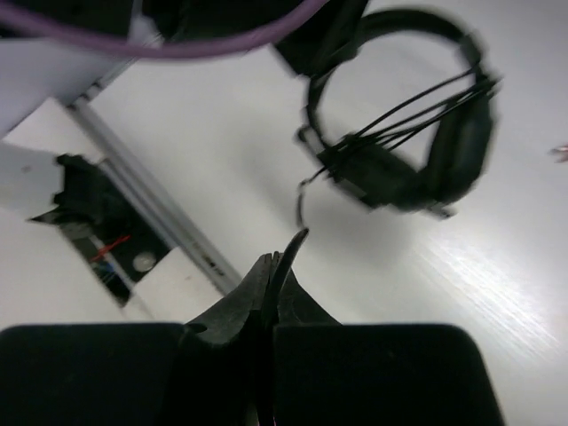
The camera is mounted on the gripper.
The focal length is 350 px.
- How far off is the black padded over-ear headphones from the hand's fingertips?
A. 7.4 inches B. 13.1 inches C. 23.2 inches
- A
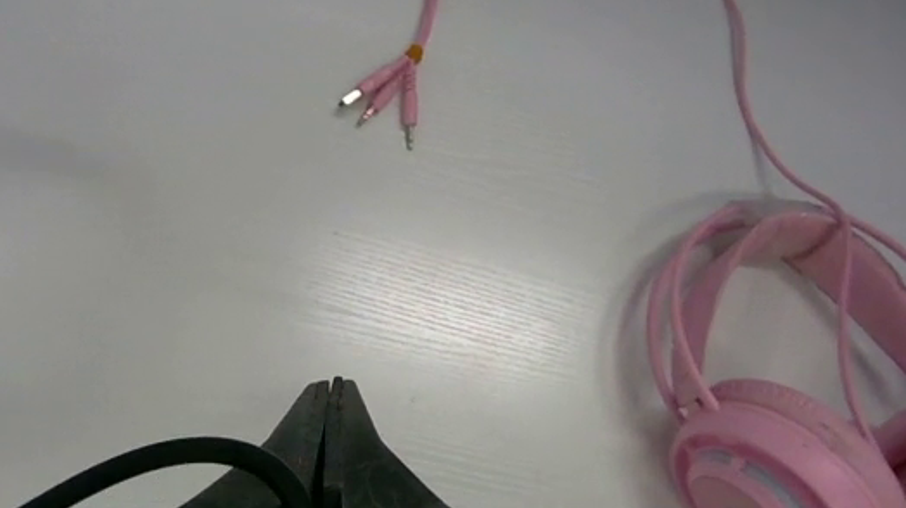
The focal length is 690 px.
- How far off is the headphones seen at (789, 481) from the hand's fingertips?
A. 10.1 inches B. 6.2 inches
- A
